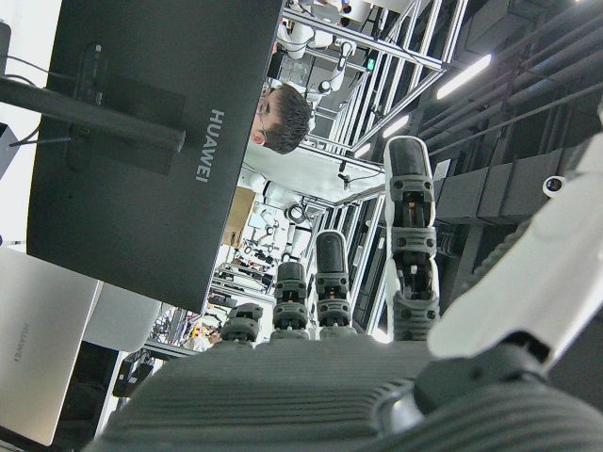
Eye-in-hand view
farther from lens, the spot at (21,400) or the spot at (207,78)	the spot at (21,400)
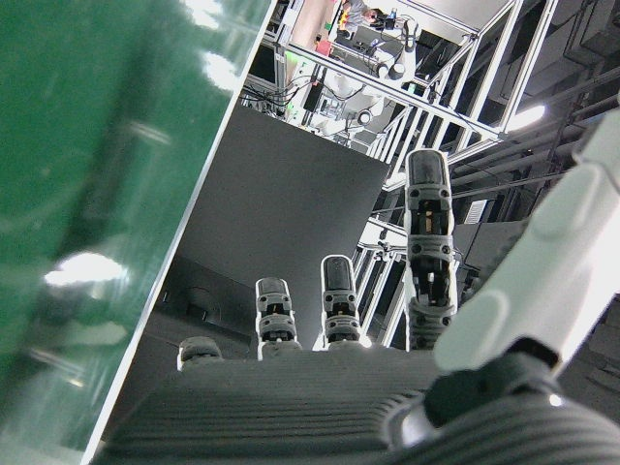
farther from lens, the spot at (103,144) or the spot at (302,447)	the spot at (103,144)
